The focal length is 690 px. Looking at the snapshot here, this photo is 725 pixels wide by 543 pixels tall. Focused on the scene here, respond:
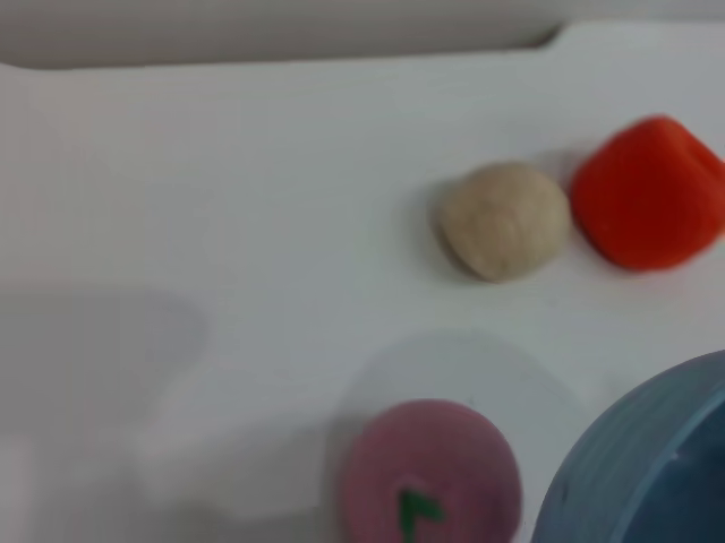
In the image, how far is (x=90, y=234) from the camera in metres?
0.269

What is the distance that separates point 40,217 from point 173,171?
0.190 feet

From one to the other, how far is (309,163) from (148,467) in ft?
0.521

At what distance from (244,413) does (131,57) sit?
195mm

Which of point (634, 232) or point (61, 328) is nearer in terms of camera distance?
point (61, 328)

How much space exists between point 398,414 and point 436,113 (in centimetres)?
19.8

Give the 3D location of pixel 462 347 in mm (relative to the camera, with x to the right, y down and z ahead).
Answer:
(49, 33, 312)

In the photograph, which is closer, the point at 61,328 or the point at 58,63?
the point at 61,328

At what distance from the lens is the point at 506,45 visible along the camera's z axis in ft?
1.543

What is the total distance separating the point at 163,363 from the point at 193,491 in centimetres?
4.7

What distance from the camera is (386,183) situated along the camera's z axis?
0.343 metres

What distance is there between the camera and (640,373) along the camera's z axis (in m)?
0.346

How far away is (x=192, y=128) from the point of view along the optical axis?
313mm

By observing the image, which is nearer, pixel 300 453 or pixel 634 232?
pixel 300 453

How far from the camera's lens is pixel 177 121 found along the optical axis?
31.2cm

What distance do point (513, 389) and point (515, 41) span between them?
26.7cm

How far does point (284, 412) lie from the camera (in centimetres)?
26.5

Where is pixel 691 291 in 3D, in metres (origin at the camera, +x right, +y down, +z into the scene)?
(0.190, 0.010, 0.393)

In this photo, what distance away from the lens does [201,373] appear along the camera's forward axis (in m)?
0.259

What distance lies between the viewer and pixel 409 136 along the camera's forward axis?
0.366 m

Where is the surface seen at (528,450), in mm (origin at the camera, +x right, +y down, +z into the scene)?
(75, 76, 299)
